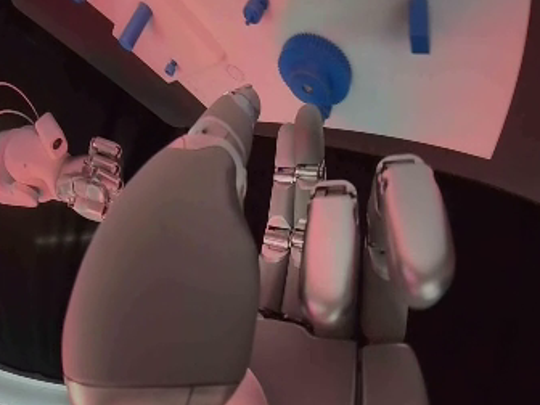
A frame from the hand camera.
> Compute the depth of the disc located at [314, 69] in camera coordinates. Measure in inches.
The z-distance from the camera to the disc located at [314, 69] is 6.1 inches.
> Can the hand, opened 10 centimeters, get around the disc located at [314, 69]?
Yes
